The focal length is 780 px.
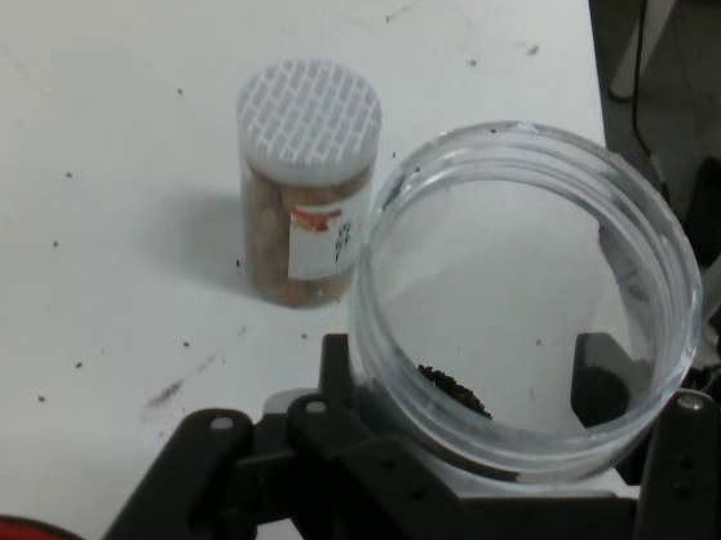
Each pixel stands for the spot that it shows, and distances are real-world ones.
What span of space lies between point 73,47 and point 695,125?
110.0 cm

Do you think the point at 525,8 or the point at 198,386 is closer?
the point at 198,386

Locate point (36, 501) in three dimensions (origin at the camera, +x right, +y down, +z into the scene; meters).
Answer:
(-0.147, 0.106, 0.353)

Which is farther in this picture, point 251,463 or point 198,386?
point 198,386

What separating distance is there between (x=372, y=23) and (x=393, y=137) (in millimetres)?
110

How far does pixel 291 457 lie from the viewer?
138mm

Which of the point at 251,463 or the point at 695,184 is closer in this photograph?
the point at 251,463

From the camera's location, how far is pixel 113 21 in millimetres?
541

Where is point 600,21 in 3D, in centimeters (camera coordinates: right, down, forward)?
(43.2, -45.0, 144.4)

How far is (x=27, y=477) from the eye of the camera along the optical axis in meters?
0.359

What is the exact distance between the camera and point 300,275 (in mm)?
395

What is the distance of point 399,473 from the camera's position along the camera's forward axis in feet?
0.370

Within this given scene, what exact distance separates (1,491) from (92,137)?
22.2 cm

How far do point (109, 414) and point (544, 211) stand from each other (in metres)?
0.269

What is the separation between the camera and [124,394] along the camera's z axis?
38.5 centimetres

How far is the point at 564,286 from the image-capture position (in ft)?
0.616

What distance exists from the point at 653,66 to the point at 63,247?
122.9 cm

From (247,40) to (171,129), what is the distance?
0.318 feet

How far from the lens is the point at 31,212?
1.456 ft

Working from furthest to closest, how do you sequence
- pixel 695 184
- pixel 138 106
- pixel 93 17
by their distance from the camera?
pixel 695 184
pixel 93 17
pixel 138 106

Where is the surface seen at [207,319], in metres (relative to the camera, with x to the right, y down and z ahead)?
(-0.081, 0.027, 0.413)

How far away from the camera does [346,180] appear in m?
0.342

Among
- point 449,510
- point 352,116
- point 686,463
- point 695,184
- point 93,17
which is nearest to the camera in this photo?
point 449,510
